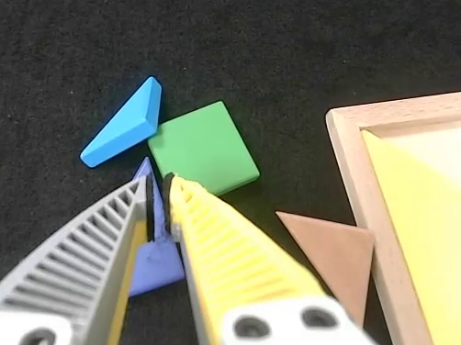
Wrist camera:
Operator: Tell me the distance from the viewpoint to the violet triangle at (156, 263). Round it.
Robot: About 15 centimeters.
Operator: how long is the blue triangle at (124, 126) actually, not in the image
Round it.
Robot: About 4 centimeters.
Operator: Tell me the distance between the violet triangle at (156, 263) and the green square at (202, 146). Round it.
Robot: About 5 centimeters.
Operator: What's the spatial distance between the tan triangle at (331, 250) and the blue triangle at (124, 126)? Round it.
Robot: About 9 centimeters.
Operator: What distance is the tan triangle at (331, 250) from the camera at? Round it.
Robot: About 16 centimeters.
